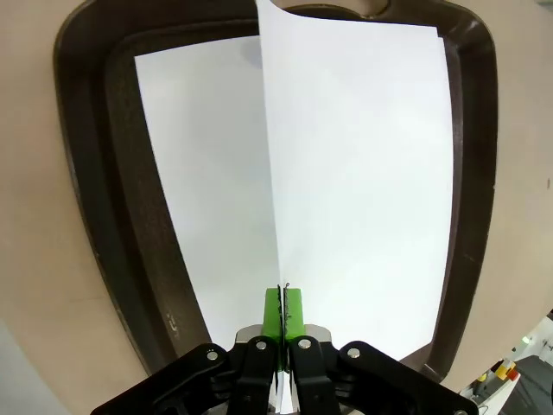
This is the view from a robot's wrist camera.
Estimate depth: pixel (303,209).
18.4 centimeters
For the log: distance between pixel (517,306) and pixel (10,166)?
60.5 centimeters
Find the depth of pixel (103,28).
11.4 centimeters
